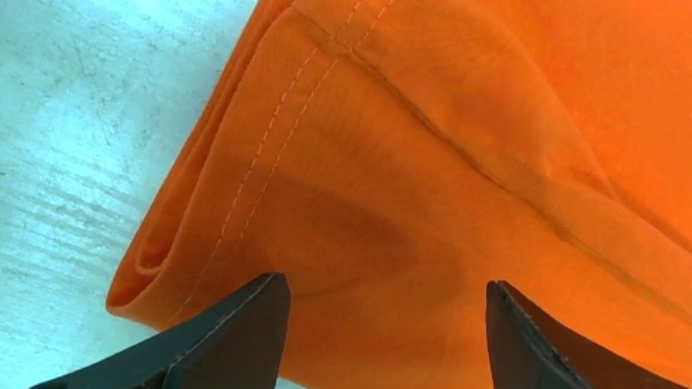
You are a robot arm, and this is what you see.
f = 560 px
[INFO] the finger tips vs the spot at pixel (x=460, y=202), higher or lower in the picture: lower
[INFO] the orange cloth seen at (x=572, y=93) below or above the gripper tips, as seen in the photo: above
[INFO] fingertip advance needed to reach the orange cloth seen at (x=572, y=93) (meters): 0.06
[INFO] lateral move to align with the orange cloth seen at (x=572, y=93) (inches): right: 2
